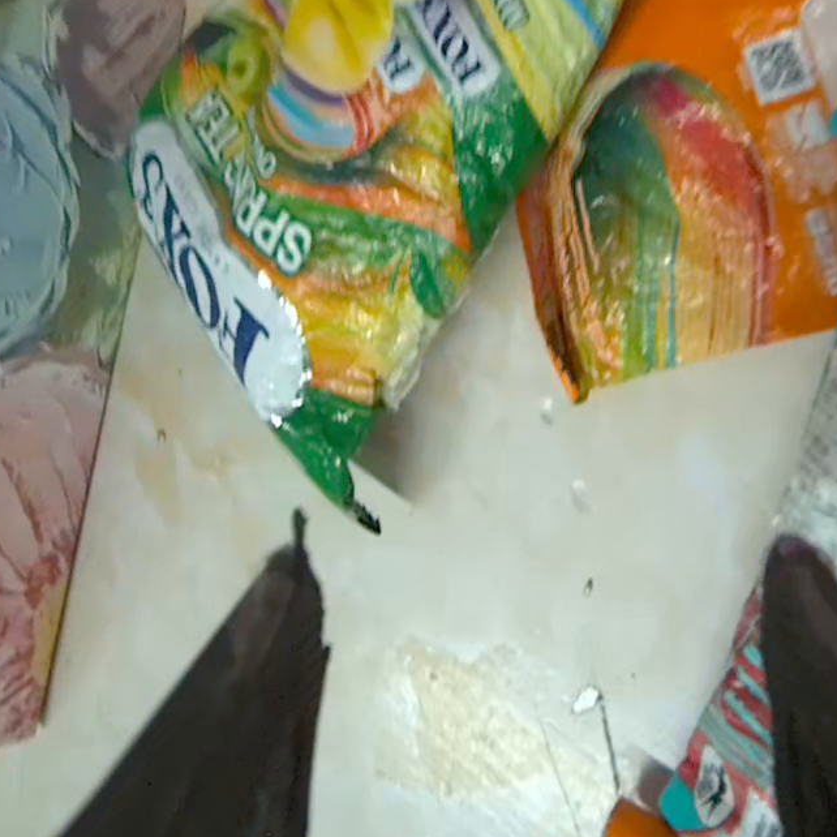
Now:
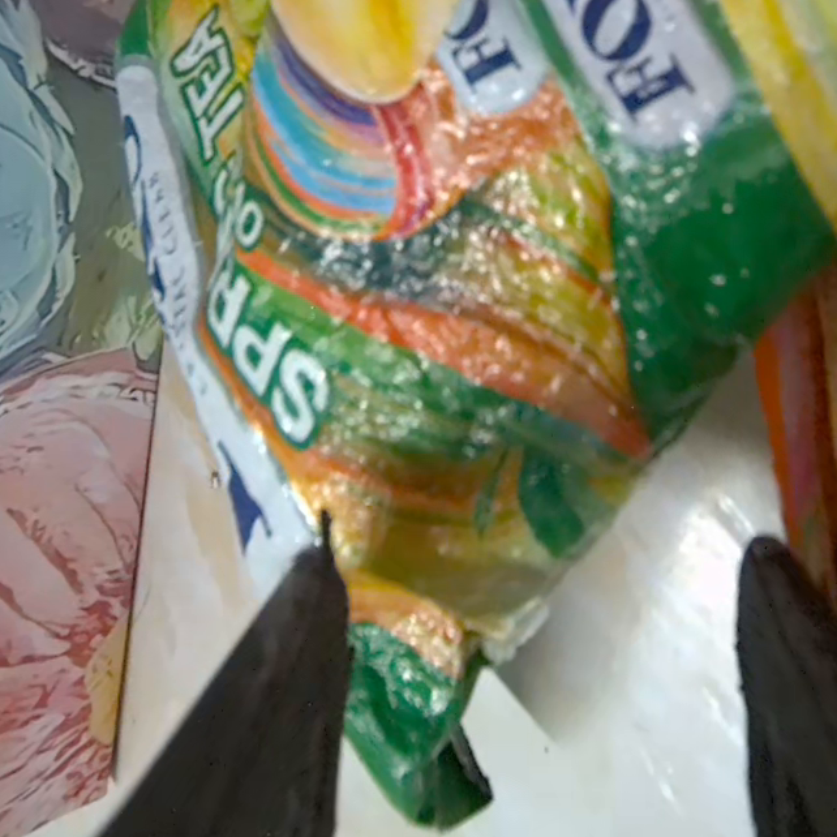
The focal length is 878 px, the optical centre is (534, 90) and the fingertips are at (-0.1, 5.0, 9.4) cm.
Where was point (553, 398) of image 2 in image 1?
[428, 222]
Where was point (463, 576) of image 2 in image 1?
[378, 336]
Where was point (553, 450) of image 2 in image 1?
[427, 251]
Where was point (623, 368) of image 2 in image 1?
[461, 203]
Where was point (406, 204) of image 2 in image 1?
[359, 137]
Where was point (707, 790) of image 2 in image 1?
[505, 493]
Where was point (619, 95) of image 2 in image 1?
[456, 76]
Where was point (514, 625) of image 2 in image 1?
[401, 374]
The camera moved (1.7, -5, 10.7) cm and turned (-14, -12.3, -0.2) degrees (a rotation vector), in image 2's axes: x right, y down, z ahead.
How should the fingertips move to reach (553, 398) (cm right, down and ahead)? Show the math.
In image 1: (428, 222)
Lens distortion: small
Without the rotation = (428, 222) rotated by (14, 12.3, 0.2) degrees = (618, 5)
Parallax in y = 5 − 398 = -393 px
Pixels from centre = 5 − 90 = -85 px
Depth = (focal length × move down − pixels from centre × move ahead) / parallax = (878 × (-5) − (-85) × 10.7) / (-393) = (-4390 − (-909.5)) / (-393) = -3480.5 / (-393) = 8.9 cm
Right of the camera ≈ 0.2 cm
Down from the camera ≈ 2.9 cm
Offset = (right, down, depth) − fingertips = (0.2, 2.9, 8.9) − (-0.1, 5.0, 9.4) = (0.3, -2.1, -0.5) cm
Would the fingertips close on that exact spot? no
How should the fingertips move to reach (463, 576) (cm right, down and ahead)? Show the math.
In image 1: (378, 336)
Lens distortion: small
Without the rotation = (378, 336) rotated by (14, 12.3, 0.2) degrees = (571, 113)
Parallax in y = 113 − 576 = -463 px
Pixels from centre = 113 − 90 = 23 px
Depth = (focal length × move down − pixels from centre × move ahead) / parallax = (878 × (-5) − 23 × 10.7) / (-463) = (-4390 − 246.1) / (-463) = -4636.1 / (-463) = 10.0 cm
Right of the camera ≈ -0.8 cm
Down from the camera ≈ 5.2 cm
Offset = (right, down, depth) − fingertips = (-0.8, 5.2, 10.0) − (-0.1, 5.0, 9.4) = (-0.7, 0.2, 0.6) cm
Would the fingertips close on that exact spot? yes
